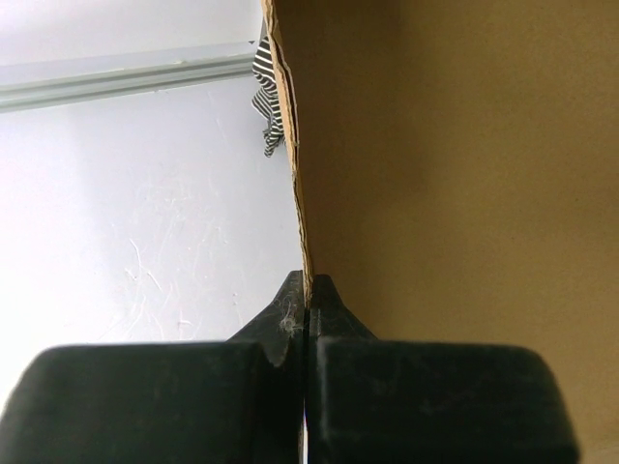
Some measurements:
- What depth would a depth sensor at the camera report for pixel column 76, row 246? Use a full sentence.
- The distance between the lens and pixel column 76, row 246 is 59.2cm.
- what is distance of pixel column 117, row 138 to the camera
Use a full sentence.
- The depth at pixel column 117, row 138 is 65.2cm.
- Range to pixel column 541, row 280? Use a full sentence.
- Pixel column 541, row 280 sits 18.7cm from the camera.
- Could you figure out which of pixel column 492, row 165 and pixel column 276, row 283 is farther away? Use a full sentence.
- Comparing pixel column 492, row 165 with pixel column 276, row 283, the object at greater depth is pixel column 276, row 283.
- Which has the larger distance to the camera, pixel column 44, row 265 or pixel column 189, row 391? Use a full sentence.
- Of pixel column 44, row 265 and pixel column 189, row 391, the one farther from the camera is pixel column 44, row 265.
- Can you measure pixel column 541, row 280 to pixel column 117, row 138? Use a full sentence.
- The real-world distance between pixel column 541, row 280 and pixel column 117, row 138 is approximately 67.3cm.
